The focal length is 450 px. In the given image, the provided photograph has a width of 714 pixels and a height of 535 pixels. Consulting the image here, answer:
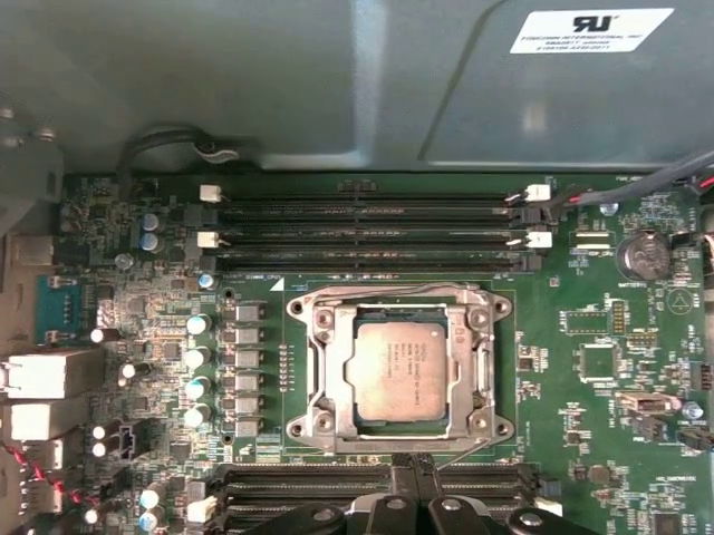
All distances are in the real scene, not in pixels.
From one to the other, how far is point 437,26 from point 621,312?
16.7 centimetres

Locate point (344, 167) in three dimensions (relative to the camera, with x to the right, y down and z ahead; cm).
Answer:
(-0.6, -4.9, 20.8)

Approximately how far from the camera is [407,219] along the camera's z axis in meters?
0.205

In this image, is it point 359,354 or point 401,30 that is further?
point 359,354

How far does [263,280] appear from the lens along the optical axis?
20.6cm

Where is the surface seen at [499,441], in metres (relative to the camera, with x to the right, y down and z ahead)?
(0.064, 0.077, 0.201)

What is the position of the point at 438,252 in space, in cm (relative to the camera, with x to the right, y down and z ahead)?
(3.8, -0.9, 20.5)

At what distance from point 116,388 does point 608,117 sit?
231 mm

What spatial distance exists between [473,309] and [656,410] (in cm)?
8.8

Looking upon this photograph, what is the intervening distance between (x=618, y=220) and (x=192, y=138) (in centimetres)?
19.3

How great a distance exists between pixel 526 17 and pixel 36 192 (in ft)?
0.555

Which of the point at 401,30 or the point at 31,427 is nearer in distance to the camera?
the point at 401,30

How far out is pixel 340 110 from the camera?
0.153 m

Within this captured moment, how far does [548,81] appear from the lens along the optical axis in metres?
0.126

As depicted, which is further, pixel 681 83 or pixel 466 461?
pixel 466 461

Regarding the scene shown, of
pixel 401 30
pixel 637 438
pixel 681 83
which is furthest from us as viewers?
pixel 637 438

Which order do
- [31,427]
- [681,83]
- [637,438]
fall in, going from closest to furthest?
[681,83] → [31,427] → [637,438]

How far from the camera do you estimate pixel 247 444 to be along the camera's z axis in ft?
0.663

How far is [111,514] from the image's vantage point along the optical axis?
201mm

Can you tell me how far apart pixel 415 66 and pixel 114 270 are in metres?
0.167

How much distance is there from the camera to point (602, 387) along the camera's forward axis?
8.02 inches

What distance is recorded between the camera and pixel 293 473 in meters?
0.198

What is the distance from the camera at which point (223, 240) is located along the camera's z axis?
0.657 feet
